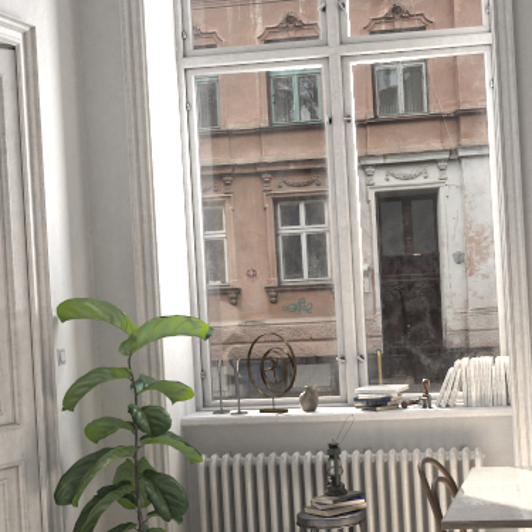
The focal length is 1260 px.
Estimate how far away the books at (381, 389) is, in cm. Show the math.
Opposite edges: (355, 390), (409, 388)
True size ≈ 28.6 cm
Size in the image = √((409 - 355)² + (390 - 388)²) = 54 px
Depth = focal length × true size / size in the image = 1260 × 28.6 / 54 = 667.3 cm
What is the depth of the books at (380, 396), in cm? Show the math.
Opposite edges: (355, 396), (401, 396)
True size ≈ 24.5 cm
Size in the image = 401 - 355 = 46 px
Depth = focal length × true size / size in the image = 1260 × 24.5 / 46 = 671.1 cm
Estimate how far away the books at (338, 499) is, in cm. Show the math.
Opposite edges: (311, 500), (365, 498)
True size ≈ 26.3 cm
Size in the image = √((365 - 311)² + (500 - 498)²) = 54 px
Depth = focal length × true size / size in the image = 1260 × 26.3 / 54 = 613.7 cm
